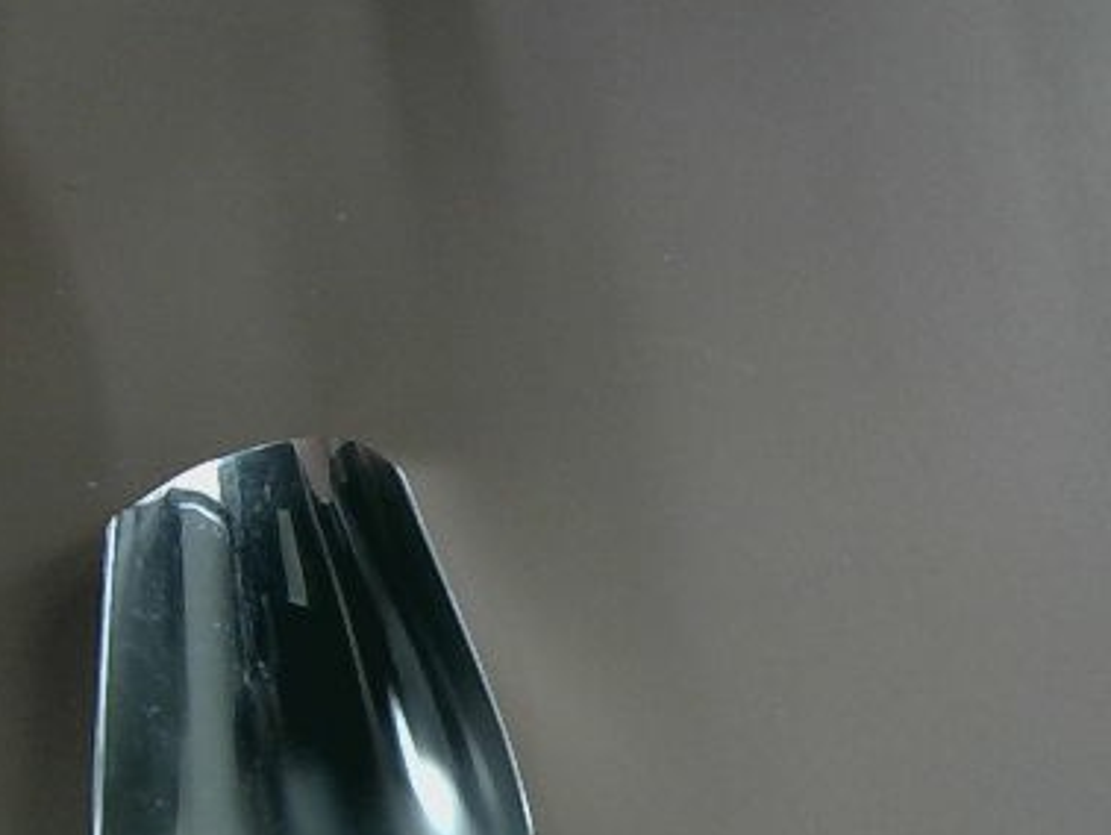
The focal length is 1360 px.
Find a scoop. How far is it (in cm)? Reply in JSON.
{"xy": [307, 798], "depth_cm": 31.5}
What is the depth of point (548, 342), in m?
0.332
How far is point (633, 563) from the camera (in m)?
0.334
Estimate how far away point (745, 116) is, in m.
0.330
